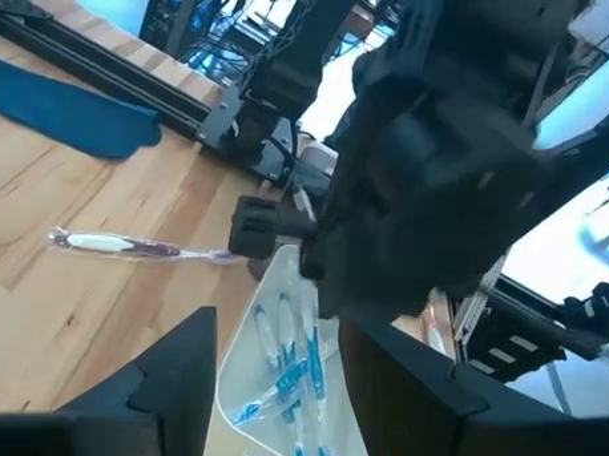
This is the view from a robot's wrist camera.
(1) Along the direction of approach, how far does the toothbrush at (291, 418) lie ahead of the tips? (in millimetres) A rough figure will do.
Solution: 204
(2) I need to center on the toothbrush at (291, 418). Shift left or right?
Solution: right
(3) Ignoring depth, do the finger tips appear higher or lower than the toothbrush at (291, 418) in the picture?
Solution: higher
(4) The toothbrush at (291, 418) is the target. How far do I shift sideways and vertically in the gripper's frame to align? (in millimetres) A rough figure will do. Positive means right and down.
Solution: [29, 215]
